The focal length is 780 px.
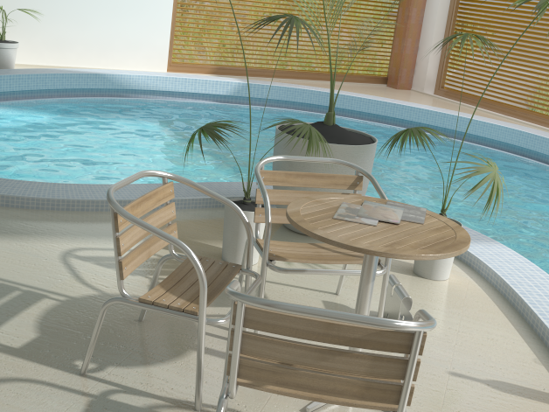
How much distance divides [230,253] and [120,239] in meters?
1.53

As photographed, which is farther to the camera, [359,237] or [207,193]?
[207,193]

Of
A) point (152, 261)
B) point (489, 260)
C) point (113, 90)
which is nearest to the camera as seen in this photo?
point (152, 261)

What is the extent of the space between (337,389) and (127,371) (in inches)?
44.3

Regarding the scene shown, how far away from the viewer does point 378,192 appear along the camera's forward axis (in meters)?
3.71

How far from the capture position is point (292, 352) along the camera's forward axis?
7.34ft

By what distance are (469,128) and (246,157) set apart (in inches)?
149

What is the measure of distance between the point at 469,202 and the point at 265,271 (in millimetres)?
4393

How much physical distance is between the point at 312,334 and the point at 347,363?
0.44ft

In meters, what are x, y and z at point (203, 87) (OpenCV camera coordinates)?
(-1.01, -1.68, 10.86)

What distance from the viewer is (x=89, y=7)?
34.8 feet

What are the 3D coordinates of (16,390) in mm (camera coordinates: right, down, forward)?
(-949, 677, 2853)

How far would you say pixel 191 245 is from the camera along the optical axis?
4.56 meters

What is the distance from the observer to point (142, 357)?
3216 millimetres

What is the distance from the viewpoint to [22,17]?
10234 millimetres

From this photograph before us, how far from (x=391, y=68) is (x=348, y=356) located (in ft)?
37.5

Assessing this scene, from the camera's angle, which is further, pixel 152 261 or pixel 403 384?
pixel 152 261

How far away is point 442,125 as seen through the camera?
10614mm

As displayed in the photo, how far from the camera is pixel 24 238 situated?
4.31 m

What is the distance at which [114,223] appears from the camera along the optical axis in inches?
112

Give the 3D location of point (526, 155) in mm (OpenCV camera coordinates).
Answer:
(3213, -651, 9984)

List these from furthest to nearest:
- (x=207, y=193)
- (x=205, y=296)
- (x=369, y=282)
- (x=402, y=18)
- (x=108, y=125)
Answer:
(x=402, y=18) → (x=108, y=125) → (x=207, y=193) → (x=369, y=282) → (x=205, y=296)
